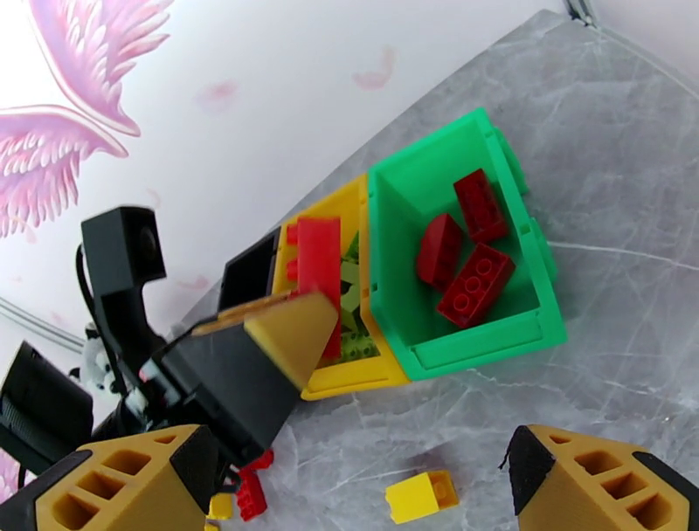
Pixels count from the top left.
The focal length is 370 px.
Should you shift left or right to be lined up with the green bin at (480, 345)? Reply in plain English.

Relative to the end effector, the green bin at (480, 345) falls on the right.

Which is closer, the yellow bin at (349, 375) or the yellow lego at (424, 496), to the gripper fingertips? Reply in plain English.

Of the two candidates, the yellow bin at (349, 375) and the yellow lego at (424, 496), the one nearest the TCP is the yellow lego.

Along the approach axis only, how far from the fingertips to the green bin at (480, 345)? Reply in plain English.

The forward distance from the fingertips along the gripper's pointing direction to the green bin at (480, 345) is 123 mm.

